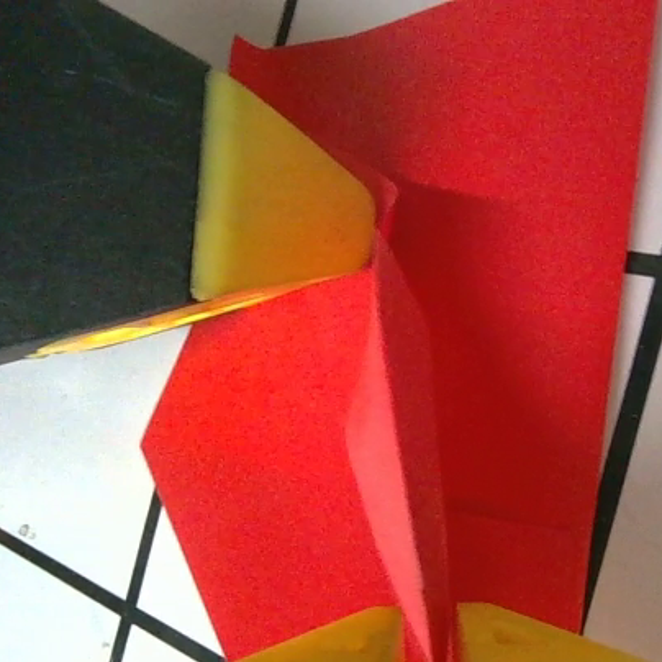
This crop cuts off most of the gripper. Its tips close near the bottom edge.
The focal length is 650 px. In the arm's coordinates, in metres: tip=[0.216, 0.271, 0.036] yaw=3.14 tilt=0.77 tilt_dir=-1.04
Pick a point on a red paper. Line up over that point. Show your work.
Red paper: pixel (449, 397)
Going straight down, the gripper lands at: (492, 614)
Gap right in the image ≈ -0.005 m
Gap up in the image ≈ 0.039 m
Image right, in the arm's axes = (cos(yaw), sin(yaw)) = (cos(3.14), sin(3.14)) = (-1.000, 0.002)
Image up, in the arm's axes = (-sin(yaw), cos(yaw)) = (-0.002, -1.000)
Move = gap right · image right + gap up · image up = -0.005 · (-1.000, 0.002) + 0.039 · (-0.002, -1.000) = (0.005, -0.039) m
Target = tip + move = (0.216, 0.271) + (0.005, -0.039) = (0.221, 0.232) m
Length of the move = √(0.005² + (-0.039)²) = 0.039 m
Lined up before moving (within 0.02 m)? 0.039 ≥ 0.02, so no
